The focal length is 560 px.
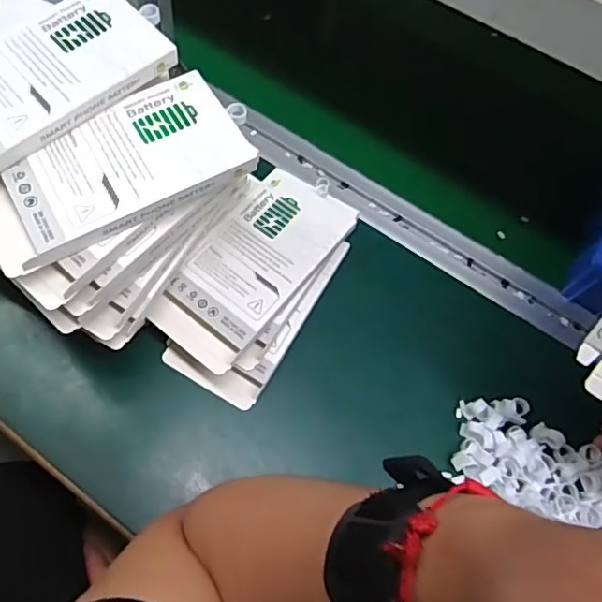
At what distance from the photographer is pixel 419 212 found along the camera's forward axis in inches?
19.28

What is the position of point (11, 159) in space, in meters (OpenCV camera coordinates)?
(-0.161, -0.078, 0.294)

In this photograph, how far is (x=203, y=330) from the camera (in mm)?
389

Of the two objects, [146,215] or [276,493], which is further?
[146,215]

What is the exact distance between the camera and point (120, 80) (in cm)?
31.1

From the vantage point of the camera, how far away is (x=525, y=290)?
47.7 cm

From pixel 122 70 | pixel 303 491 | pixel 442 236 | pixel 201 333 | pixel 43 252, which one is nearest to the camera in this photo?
pixel 303 491

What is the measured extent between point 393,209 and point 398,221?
12 mm

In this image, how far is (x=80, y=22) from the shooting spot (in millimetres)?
326

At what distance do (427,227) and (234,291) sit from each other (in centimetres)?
18.7

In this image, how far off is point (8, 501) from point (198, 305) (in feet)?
1.226

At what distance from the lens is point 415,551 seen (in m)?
0.165

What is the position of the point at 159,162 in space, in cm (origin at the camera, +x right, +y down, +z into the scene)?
(-8.2, -7.9, 31.2)

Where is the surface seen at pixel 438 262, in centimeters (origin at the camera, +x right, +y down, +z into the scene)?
(11.0, -3.2, 47.3)

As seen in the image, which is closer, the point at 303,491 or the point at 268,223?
the point at 303,491

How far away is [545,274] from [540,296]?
0.020m

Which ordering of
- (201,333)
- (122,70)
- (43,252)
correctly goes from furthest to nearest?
(201,333) > (122,70) > (43,252)

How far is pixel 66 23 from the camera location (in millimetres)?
326

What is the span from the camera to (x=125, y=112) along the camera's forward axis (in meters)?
0.322

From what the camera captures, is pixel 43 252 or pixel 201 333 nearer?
pixel 43 252

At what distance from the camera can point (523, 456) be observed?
0.396m

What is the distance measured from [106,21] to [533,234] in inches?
14.31

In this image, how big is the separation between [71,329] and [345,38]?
16.92 inches
